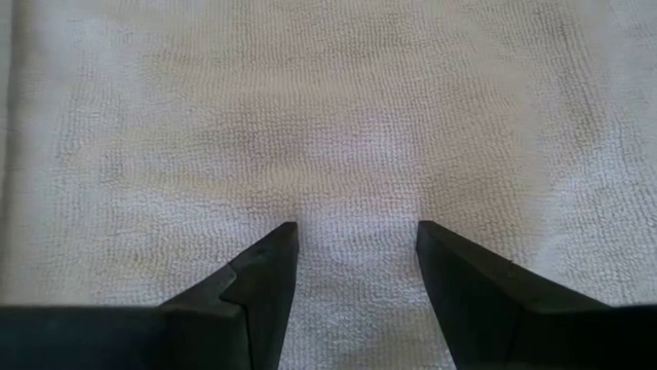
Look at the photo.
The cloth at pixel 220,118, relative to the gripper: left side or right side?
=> left
